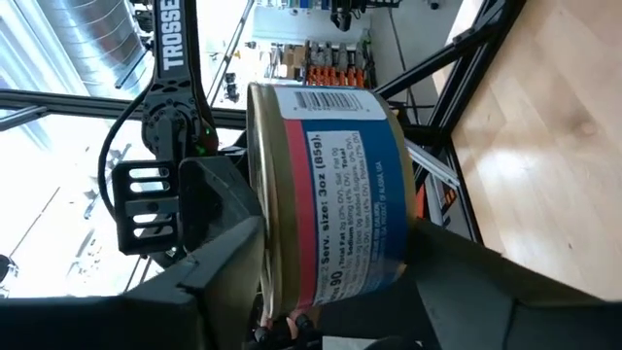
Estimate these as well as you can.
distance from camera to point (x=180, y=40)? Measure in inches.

That's 12.2 inches.

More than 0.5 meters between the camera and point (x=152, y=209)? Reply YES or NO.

NO

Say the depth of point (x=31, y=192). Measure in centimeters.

Looks like 180.6 centimeters.

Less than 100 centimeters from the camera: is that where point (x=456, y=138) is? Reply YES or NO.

YES

